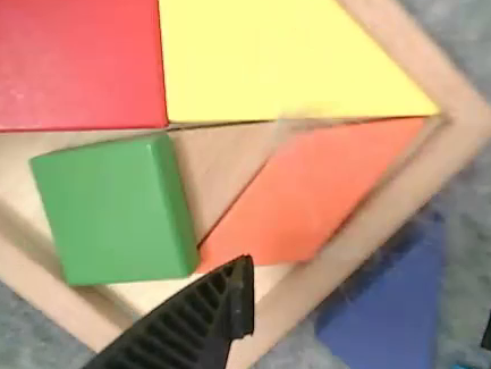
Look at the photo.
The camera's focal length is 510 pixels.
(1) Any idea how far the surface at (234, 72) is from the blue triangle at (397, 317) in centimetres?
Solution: 8cm
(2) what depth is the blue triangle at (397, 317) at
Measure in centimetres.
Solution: 14cm
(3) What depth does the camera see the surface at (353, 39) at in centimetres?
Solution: 13cm
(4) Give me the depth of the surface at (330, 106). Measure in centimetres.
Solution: 13cm
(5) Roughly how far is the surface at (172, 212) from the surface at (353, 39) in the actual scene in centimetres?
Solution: 6cm
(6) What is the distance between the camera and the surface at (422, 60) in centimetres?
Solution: 13cm
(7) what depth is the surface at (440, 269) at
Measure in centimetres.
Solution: 14cm
